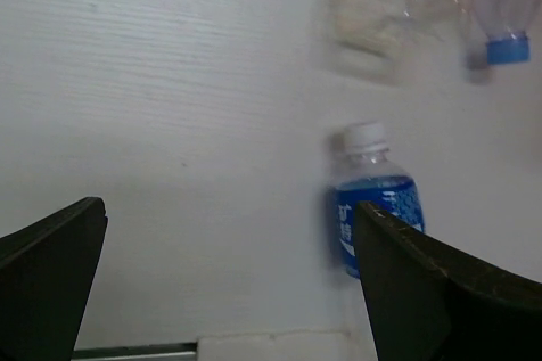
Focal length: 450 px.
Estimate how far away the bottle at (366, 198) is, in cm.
32.5
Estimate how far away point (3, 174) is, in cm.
28.6
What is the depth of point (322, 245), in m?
0.361
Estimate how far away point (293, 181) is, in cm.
34.9
